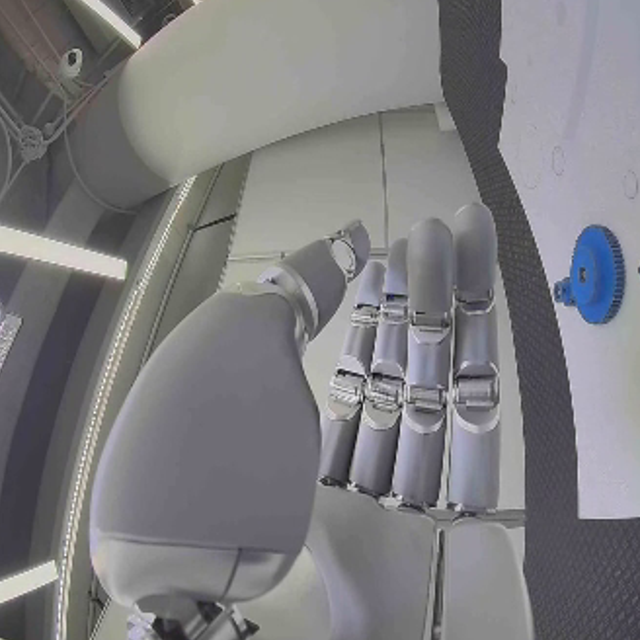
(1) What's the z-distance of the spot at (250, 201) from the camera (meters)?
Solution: 1.57
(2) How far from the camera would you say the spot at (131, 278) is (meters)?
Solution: 1.37
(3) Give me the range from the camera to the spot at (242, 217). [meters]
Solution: 1.54
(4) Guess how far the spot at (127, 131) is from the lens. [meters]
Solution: 1.18
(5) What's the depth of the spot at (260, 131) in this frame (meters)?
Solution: 1.22
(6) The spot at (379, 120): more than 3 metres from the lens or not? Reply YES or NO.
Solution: NO
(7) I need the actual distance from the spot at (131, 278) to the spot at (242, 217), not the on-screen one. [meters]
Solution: 0.76
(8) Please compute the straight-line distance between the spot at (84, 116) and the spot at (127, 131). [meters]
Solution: 0.45
